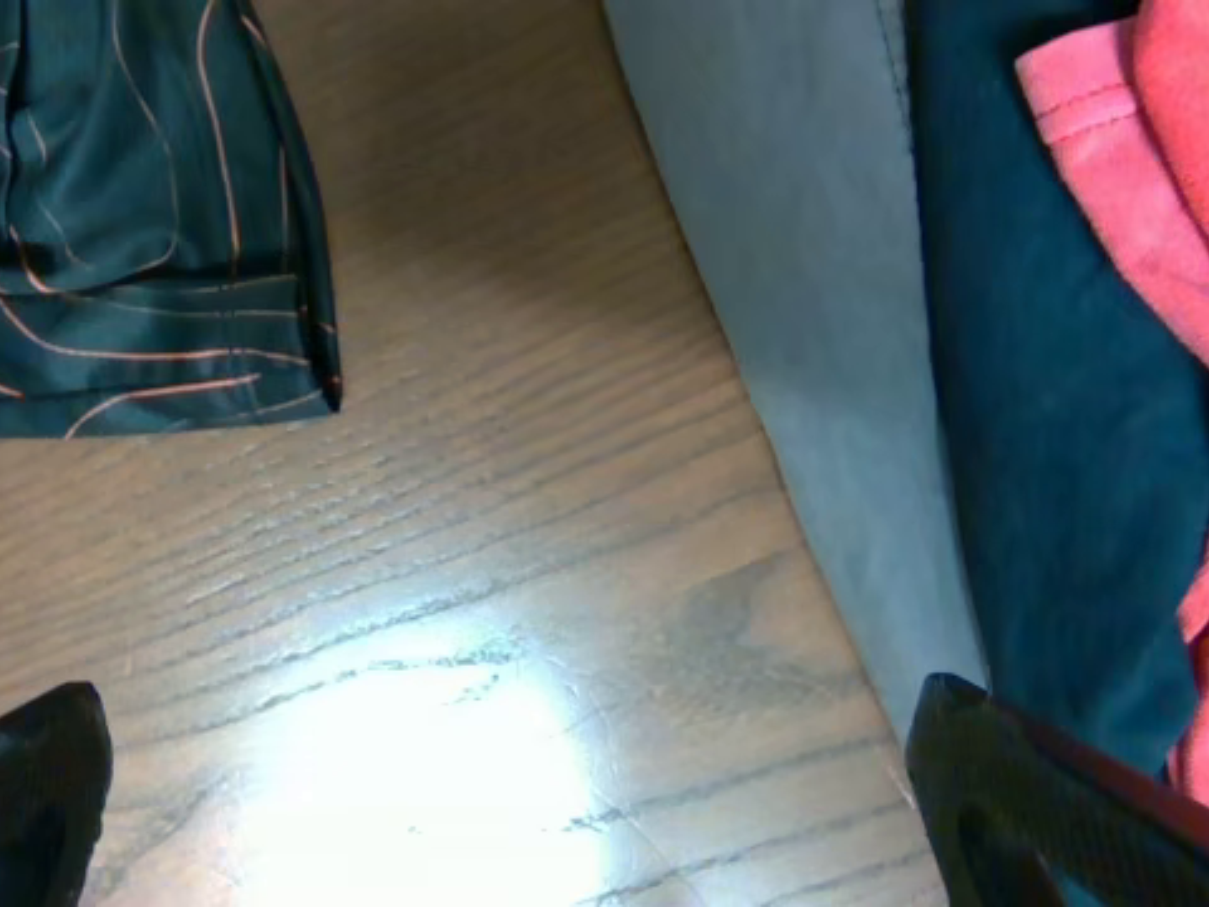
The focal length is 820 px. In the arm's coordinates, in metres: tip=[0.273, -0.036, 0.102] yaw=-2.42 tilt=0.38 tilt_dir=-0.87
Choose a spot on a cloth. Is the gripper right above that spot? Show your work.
Cloth: pixel (13, 225)
Spot straight below the gripper: (499, 562)
Gap right in the image ≈ -0.121 m
Gap up in the image ≈ 0.084 m
Image right, in the arm's axes = (cos(yaw), sin(yaw)) = (cos(-2.42), sin(-2.42)) = (-0.751, -0.661)
Image up, in the arm's axes = (-sin(yaw), cos(yaw)) = (0.661, -0.751)
Move = gap right · image right + gap up · image up = -0.121 · (-0.751, -0.661) + 0.084 · (0.661, -0.751) = (0.146, 0.017) m
Goal = tip + move = (0.273, -0.036) + (0.146, 0.017) = (0.419, -0.019) m
Distance to move = √(0.146² + 0.017²) = 0.147 m
Lined up (within 0.02 m)? 0.147 ≥ 0.02, so no
